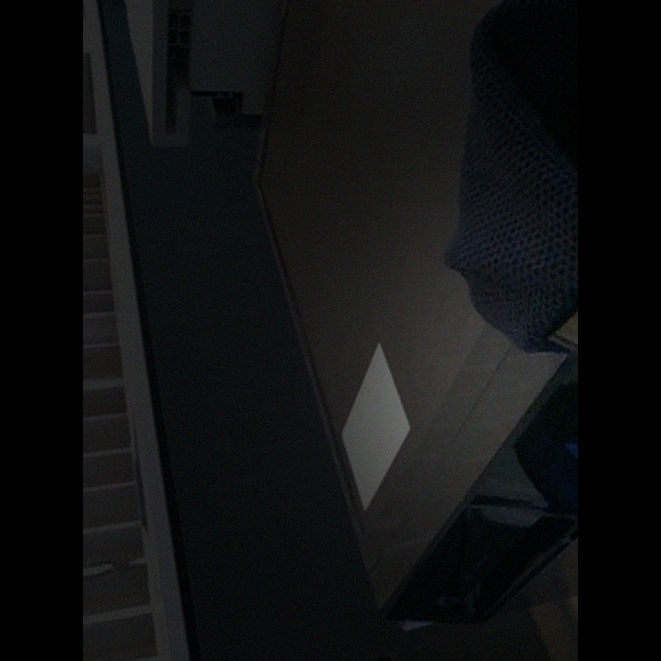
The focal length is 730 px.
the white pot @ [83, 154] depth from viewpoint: 245.6 cm
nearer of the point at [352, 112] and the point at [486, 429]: the point at [486, 429]
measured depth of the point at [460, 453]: 41.1 cm
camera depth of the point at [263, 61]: 76.1 cm
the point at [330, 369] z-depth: 63.9 cm
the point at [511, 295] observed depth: 8.6 cm
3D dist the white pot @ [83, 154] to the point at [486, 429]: 235.1 cm
